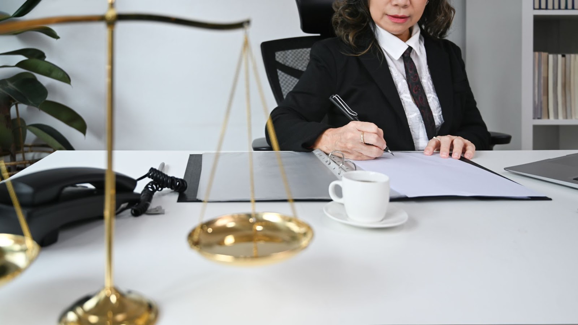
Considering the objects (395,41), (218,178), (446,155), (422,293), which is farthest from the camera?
(395,41)

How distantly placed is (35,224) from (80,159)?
2.00 feet

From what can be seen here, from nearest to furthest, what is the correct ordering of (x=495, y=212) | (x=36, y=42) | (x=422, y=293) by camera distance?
(x=422, y=293) < (x=495, y=212) < (x=36, y=42)

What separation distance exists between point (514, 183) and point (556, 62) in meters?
1.61

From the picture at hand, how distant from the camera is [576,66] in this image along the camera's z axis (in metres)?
2.16

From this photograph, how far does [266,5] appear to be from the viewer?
8.55 feet

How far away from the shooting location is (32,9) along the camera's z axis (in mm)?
2297

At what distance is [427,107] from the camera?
4.93 ft

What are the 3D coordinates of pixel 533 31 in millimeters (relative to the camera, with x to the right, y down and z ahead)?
(1176, -632, 2223)

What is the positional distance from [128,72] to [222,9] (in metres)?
0.64

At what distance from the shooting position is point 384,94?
1.46 m

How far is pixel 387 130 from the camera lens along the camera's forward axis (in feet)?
4.79

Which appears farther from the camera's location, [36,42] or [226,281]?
[36,42]

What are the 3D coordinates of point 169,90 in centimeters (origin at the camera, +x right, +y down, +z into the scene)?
(-69, -42, 268)

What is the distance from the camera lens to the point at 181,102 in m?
2.70

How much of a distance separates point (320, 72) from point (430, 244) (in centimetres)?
102

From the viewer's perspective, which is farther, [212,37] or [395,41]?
[212,37]

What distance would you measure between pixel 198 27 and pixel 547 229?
555 millimetres

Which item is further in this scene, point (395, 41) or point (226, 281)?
point (395, 41)

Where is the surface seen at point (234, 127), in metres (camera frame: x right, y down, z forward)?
(-0.33, -0.21, 2.77)

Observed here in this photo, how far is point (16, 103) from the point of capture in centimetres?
243

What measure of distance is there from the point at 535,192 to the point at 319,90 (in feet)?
2.68

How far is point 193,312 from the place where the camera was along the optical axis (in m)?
0.42
